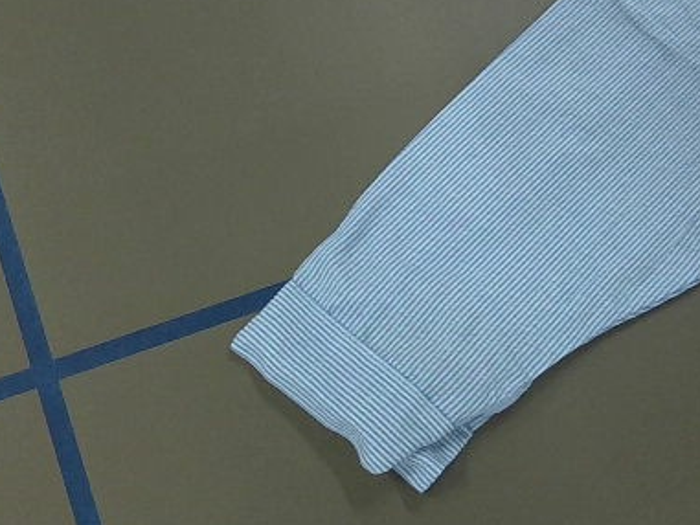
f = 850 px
The camera depth at the spot at pixel (107, 318) is 40.8 cm.
The range from the camera to the spot at pixel (131, 469) is 39.2 cm.
Of the two, the spot at pixel (153, 430) and the spot at pixel (689, 43), the one nearest the camera is the spot at pixel (153, 430).
The spot at pixel (631, 412) sits 41.5 cm from the camera.
The z-distance from the camera to the spot at pixel (190, 494) is 39.1 cm.
